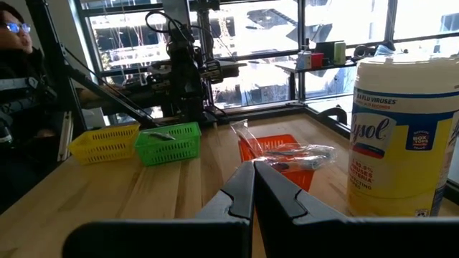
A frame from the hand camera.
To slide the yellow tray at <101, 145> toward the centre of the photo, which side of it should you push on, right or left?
Left

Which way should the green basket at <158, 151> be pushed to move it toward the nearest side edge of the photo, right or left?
Left

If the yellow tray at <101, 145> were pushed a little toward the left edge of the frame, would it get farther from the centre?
Yes

